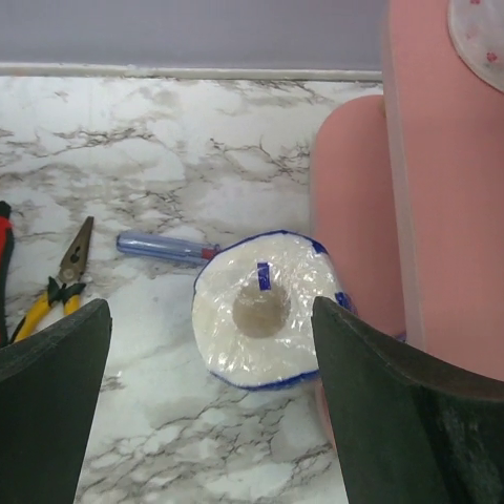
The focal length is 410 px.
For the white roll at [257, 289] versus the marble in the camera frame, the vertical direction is down.
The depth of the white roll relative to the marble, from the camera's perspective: closer.
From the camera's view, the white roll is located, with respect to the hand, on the right.
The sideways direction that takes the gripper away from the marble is right.
